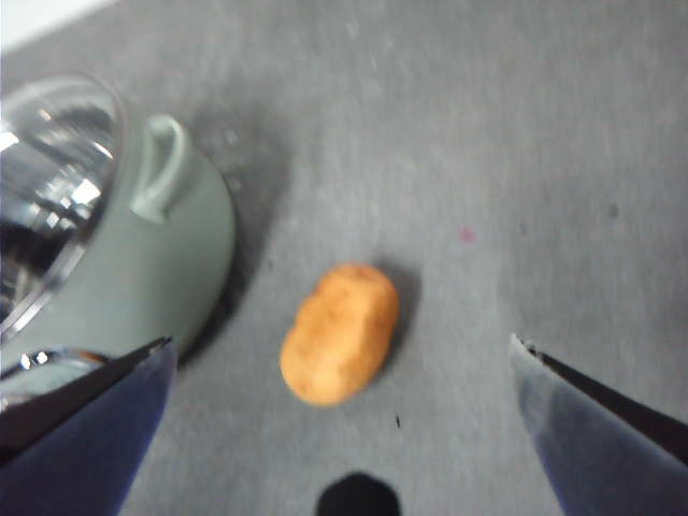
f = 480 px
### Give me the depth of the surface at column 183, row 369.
About 39.3 cm.

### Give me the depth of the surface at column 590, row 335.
About 27.7 cm.

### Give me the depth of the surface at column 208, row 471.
About 34.7 cm.

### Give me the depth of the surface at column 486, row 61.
About 38.5 cm.

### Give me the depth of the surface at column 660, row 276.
About 27.4 cm.

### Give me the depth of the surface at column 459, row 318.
About 31.4 cm.

